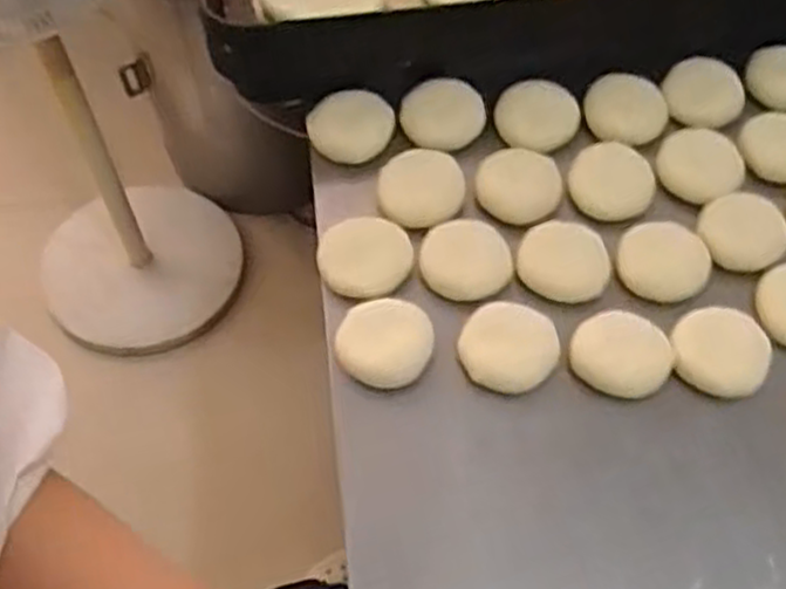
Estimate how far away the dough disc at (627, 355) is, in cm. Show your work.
Edges: (568, 357), (674, 357)
Actual size ≈ 7.5 cm
Apparent size = 674 - 568 = 106 px
Focal length ≈ 880 px
Depth = focal length · actual size / apparent size = 880 · 7.5 / 106 = 62.3 cm
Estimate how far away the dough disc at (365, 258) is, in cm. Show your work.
Edges: (316, 258), (414, 258)
Actual size ≈ 7.4 cm
Apparent size = 414 - 316 = 98 px
Depth = focal length · actual size / apparent size = 880 · 7.4 / 98 = 66.4 cm
